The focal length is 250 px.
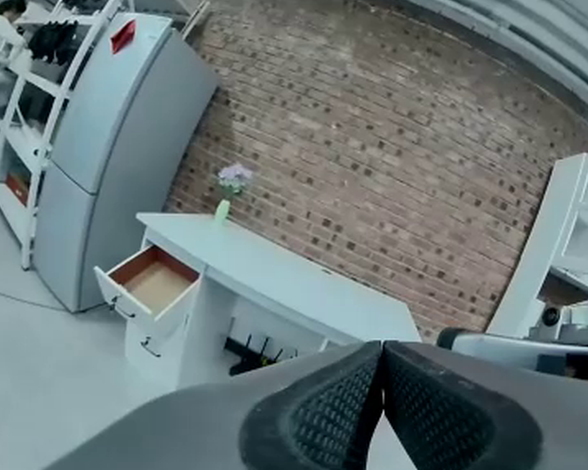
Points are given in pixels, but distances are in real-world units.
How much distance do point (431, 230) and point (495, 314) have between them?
67.8 cm

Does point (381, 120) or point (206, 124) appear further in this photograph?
point (206, 124)

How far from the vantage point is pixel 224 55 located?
1.633 m

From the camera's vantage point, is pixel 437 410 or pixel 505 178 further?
pixel 505 178

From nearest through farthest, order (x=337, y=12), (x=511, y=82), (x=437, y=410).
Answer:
(x=437, y=410), (x=511, y=82), (x=337, y=12)

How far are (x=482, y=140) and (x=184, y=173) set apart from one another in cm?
197.9

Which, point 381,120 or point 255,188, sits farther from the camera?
point 255,188

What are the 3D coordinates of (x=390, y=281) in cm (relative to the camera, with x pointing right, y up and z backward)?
(55.8, -28.9, -139.4)

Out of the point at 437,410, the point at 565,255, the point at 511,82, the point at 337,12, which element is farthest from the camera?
the point at 337,12

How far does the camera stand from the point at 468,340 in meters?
0.123

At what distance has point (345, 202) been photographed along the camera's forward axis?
56.75 inches

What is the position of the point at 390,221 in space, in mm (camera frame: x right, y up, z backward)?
(552, 81, -1374)

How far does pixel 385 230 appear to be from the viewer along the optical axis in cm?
138.5

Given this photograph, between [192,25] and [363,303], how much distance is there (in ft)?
7.497

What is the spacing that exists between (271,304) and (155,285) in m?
0.571

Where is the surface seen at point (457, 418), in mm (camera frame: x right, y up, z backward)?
(43, -55, -53)

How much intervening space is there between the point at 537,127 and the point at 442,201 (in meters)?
0.914

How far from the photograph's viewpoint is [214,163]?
5.475ft

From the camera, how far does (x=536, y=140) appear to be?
1046 millimetres

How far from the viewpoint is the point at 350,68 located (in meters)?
1.383

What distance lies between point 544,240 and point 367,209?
42.41 inches

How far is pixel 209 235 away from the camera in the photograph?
1.240m

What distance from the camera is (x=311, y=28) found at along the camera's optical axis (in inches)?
56.81
